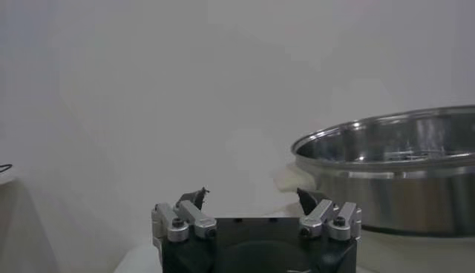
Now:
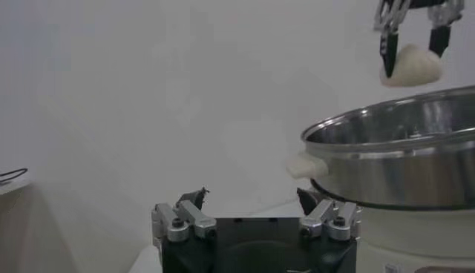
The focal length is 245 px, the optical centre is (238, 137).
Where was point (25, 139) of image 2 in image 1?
[11, 134]
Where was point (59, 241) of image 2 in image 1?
[41, 240]
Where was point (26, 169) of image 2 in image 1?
[10, 165]
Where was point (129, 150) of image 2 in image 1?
[119, 150]
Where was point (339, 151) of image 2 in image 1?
[328, 168]
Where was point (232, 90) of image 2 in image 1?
[227, 95]
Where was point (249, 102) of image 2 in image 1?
[243, 108]
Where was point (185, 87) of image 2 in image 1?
[179, 89]
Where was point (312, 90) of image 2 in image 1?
[308, 98]
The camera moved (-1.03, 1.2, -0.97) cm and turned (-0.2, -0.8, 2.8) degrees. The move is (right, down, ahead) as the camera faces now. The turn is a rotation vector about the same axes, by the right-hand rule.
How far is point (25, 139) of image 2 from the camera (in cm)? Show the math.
Match in image 1: (11, 134)
Lens distortion: small
Without the rotation = (11, 134) rotated by (0.2, 0.8, -2.8) degrees = (17, 144)
Disparity in x = 17 − 25 = -8 px, too small to triangulate
Depth ≈ 60.3 cm
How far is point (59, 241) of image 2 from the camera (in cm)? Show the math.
Match in image 1: (41, 240)
Lens distortion: small
Without the rotation = (41, 240) rotated by (0.2, 0.8, -2.8) degrees = (52, 247)
Disparity in x = 52 − 59 = -7 px, too small to triangulate
Depth ≈ 65.7 cm
